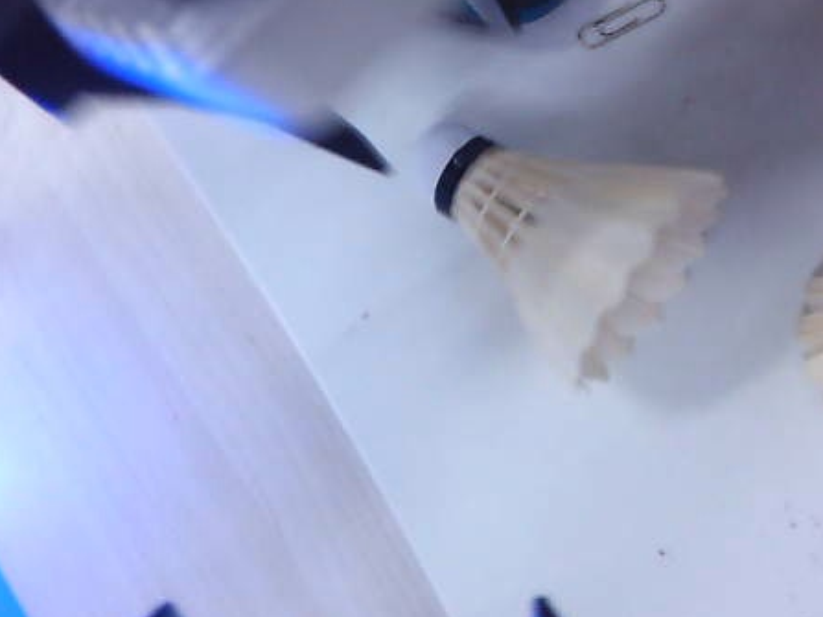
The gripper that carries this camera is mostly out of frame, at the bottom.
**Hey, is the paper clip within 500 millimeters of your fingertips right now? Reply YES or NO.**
YES

